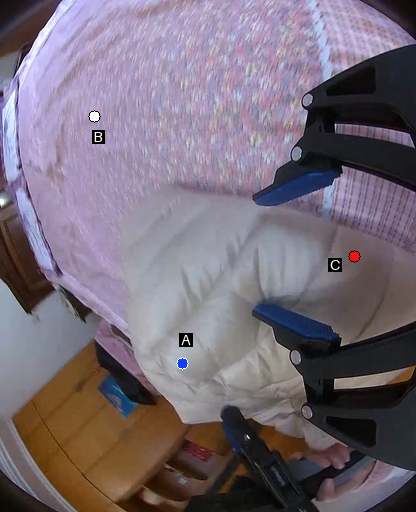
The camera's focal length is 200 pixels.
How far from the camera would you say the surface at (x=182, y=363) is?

About 12.1cm.

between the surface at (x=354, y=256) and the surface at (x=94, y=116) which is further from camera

The surface at (x=94, y=116).

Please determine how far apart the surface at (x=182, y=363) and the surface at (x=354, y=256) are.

About 13.2cm.

